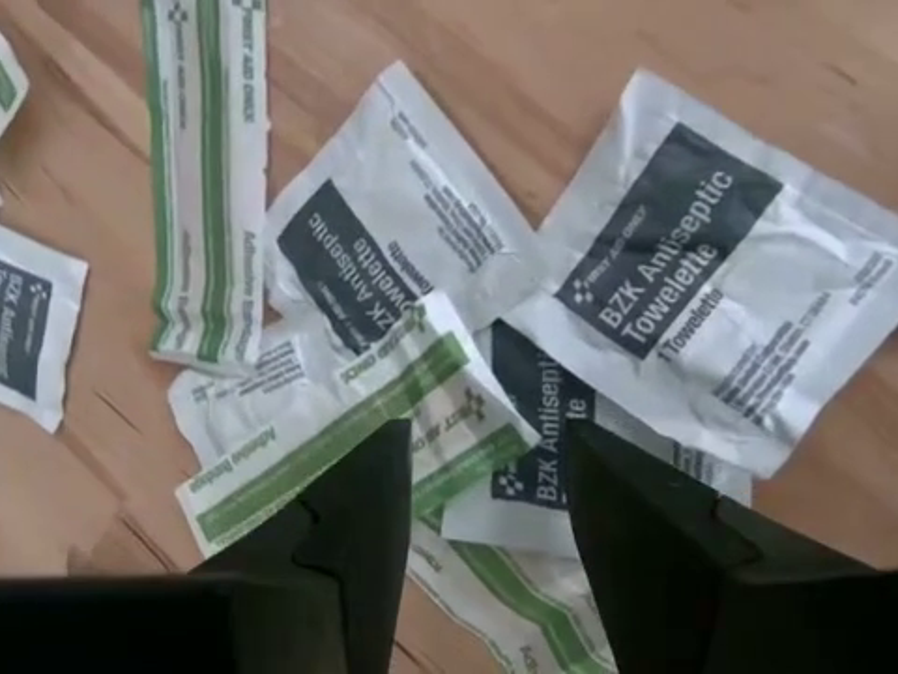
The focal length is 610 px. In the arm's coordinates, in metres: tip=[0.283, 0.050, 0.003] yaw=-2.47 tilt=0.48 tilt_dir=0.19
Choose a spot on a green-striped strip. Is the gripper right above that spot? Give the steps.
Green-striped strip: at (440, 362)
Going straight down, the gripper lands at: (509, 430)
Gap right in the picture ≈ -0.014 m
Gap up in the picture ≈ 0.013 m
Picture right, in the arm's axes = (cos(yaw), sin(yaw)) = (cos(-2.47), sin(-2.47)) = (-0.783, -0.622)
Picture up, in the arm's axes = (-sin(yaw), cos(yaw)) = (0.622, -0.783)
Move = gap right × picture right + gap up × picture up = -0.014 × (-0.783, -0.622) + 0.013 × (0.622, -0.783) = (0.019, -0.001) m
New position = tip + move = (0.283, 0.050) + (0.019, -0.001) = (0.302, 0.049) m
Distance to move = √(0.019² + (-0.001)²) = 0.019 m
Lined up (within 0.02 m)? 0.019 < 0.02, so yes
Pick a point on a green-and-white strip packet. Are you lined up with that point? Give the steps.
Green-and-white strip packet: at (204, 34)
Going straight down, the gripper lands at: (509, 430)
Gap right in the picture ≈ -0.069 m
Gap up in the picture ≈ 0.082 m
Picture right, in the arm's axes = (cos(yaw), sin(yaw)) = (cos(-2.47), sin(-2.47)) = (-0.783, -0.622)
Picture up, in the arm's axes = (-sin(yaw), cos(yaw)) = (0.622, -0.783)
Move = gap right × picture right + gap up × picture up = -0.069 × (-0.783, -0.622) + 0.082 × (0.622, -0.783) = (0.105, -0.021) m
New position = tip + move = (0.283, 0.050) + (0.105, -0.021) = (0.388, 0.029) m
Distance to move = √(0.105² + (-0.021)²) = 0.107 m
Lined up (within 0.02 m)? 0.107 ≥ 0.02, so no
